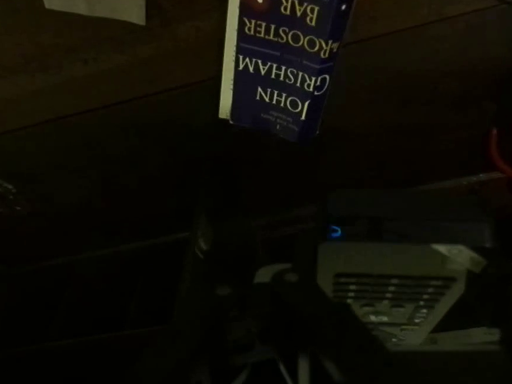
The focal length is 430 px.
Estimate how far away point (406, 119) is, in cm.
48.4
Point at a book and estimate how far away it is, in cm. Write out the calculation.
Pixel: (288, 16)
Edge pixels: (225, 52), (335, 62)
Span in the image = √((335 - 225)² + (62 - 52)²) = 110 px
True span ≈ 10.1 cm
Depth = focal length × true span / span in the image = 430 × 10.1 / 110 = 39.5 cm
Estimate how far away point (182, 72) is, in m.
0.435
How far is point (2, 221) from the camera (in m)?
0.596
